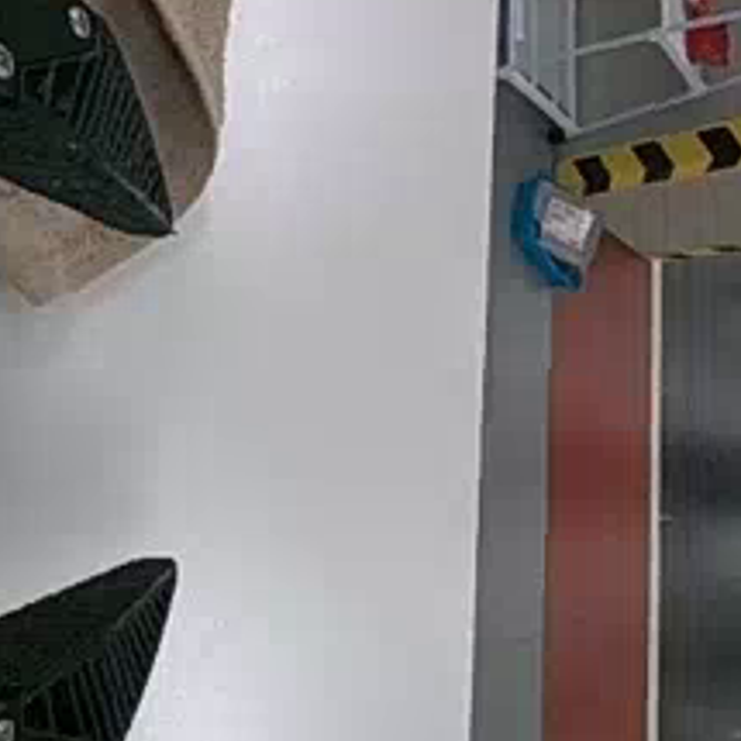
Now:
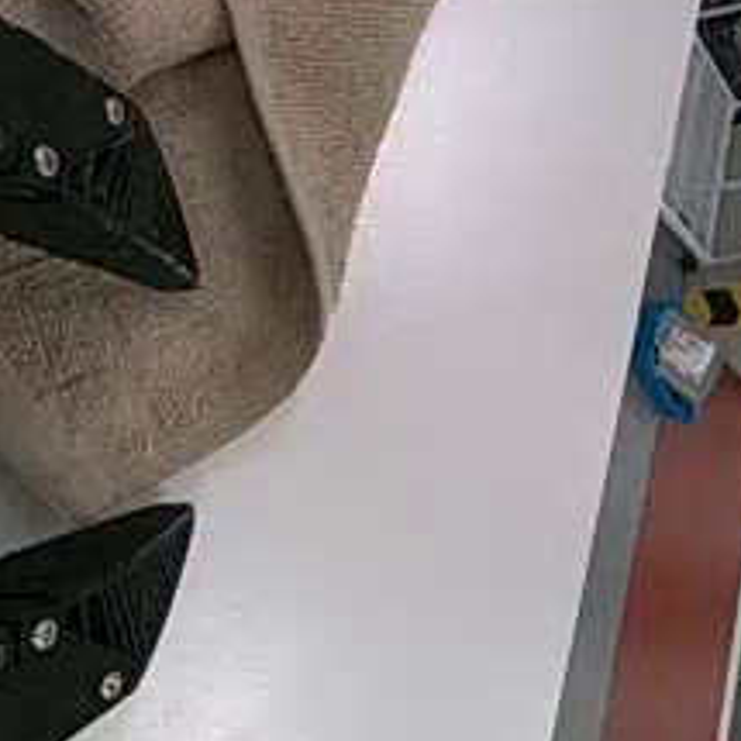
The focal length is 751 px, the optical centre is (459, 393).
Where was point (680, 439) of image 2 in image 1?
[572, 307]
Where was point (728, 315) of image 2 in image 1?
[601, 180]
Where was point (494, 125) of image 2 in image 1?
out of view
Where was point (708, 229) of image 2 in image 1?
[569, 98]
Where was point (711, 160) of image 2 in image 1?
[561, 28]
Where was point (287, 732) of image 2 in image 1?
[246, 498]
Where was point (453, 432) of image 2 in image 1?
[338, 250]
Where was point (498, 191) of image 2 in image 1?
[339, 36]
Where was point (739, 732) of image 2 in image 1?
[667, 566]
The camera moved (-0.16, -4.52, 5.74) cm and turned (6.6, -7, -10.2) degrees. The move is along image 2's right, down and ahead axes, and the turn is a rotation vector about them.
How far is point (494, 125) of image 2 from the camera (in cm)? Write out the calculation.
In image 1: out of view, so can't triangulate
Estimated depth ≈ 30.7 cm
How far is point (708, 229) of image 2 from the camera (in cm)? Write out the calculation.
In image 1: (569, 98)
Lens distortion: small
Corrected for the turn = (569, 98) rotated by (-6.6, 7, 10.2) degrees = (702, 218)
Disparity in y = 218 − 229 = -11 px
Pixels from centre = 218 − 393 = -175 px
Depth = (focal length × move down − pixels from centre × move ahead) / disparity = (751 × (-4.52) − (-175) × 5.74) / (-11) = (-3394.52 − (-1004.5)) / (-11) = -2390.02 / (-11) = 217.3 cm
